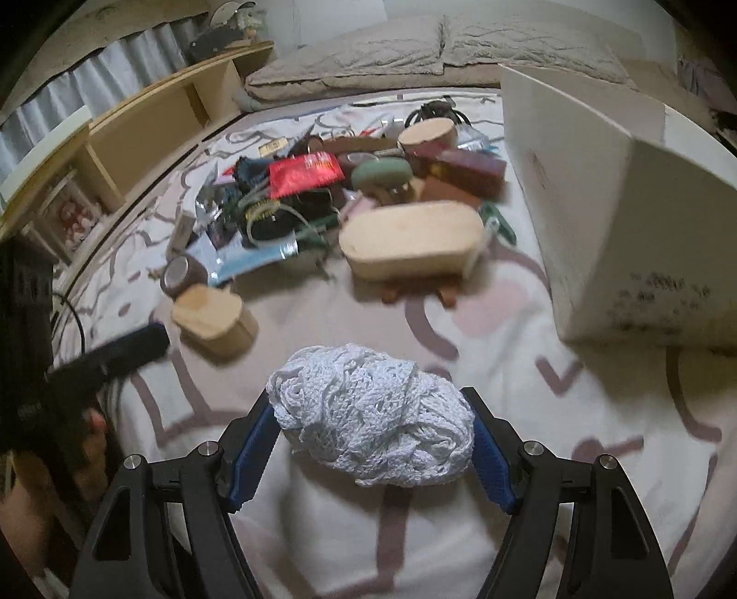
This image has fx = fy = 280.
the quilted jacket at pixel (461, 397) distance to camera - No quilted jacket in view
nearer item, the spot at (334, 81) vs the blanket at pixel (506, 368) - The blanket at pixel (506, 368)
